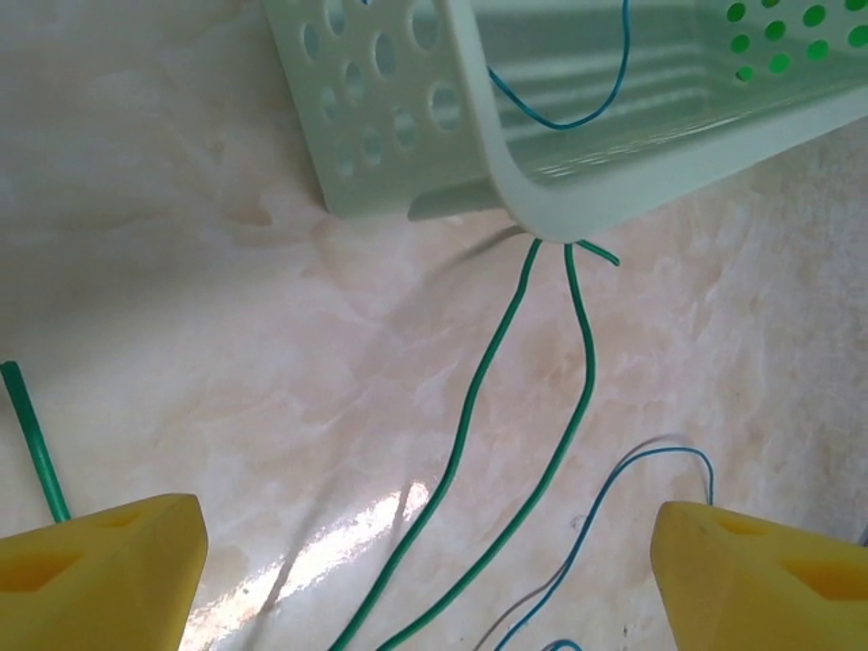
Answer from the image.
gripper move toward the basket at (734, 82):
15.5 centimetres to the right, 6.8 centimetres up and 22.8 centimetres forward
